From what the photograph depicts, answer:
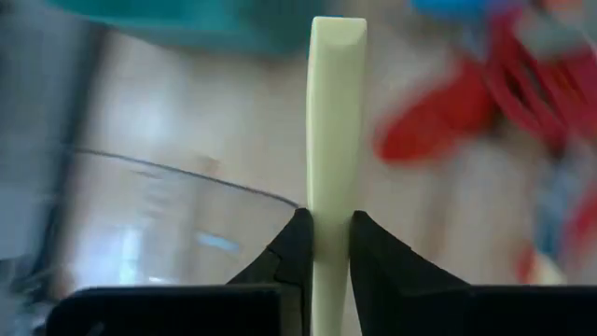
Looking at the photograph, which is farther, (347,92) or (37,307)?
(37,307)

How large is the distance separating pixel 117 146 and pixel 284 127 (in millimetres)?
222

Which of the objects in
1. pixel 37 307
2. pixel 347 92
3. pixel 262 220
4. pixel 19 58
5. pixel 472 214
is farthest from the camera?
pixel 19 58

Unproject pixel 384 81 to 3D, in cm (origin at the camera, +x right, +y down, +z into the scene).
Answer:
(7.4, -7.9, 26.7)

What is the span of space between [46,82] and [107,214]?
219mm

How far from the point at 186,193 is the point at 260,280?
28.6 centimetres

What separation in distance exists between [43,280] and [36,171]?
5.60 inches

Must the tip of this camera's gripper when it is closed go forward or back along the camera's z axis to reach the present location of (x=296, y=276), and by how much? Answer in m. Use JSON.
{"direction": "back", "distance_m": 0.048}

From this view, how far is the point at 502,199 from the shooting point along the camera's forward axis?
8.84 inches

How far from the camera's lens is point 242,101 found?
0.31 meters

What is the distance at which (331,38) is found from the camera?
8.0 cm

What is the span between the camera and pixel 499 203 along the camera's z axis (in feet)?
0.74

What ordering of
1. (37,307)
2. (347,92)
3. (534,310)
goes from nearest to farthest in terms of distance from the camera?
(534,310), (347,92), (37,307)

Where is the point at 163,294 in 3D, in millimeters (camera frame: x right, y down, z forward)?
(-16, 14, 35)

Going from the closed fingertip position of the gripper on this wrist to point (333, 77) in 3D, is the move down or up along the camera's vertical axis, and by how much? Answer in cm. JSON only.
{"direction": "up", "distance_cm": 4.4}

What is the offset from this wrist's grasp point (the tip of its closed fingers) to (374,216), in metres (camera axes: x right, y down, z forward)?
(0.052, 0.019, 0.145)

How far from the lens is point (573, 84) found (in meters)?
0.20

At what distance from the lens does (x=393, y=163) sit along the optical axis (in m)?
0.23

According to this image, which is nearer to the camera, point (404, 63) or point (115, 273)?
point (404, 63)

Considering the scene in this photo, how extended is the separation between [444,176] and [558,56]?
0.11 metres

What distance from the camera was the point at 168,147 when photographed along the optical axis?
13.34 inches

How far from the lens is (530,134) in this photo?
0.22 meters

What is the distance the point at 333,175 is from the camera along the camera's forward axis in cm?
9.0

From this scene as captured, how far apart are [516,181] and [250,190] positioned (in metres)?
0.22

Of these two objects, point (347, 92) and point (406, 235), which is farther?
point (406, 235)

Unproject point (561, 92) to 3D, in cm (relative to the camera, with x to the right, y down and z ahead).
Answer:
(17.2, -5.2, 19.8)

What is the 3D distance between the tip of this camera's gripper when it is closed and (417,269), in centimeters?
4.7
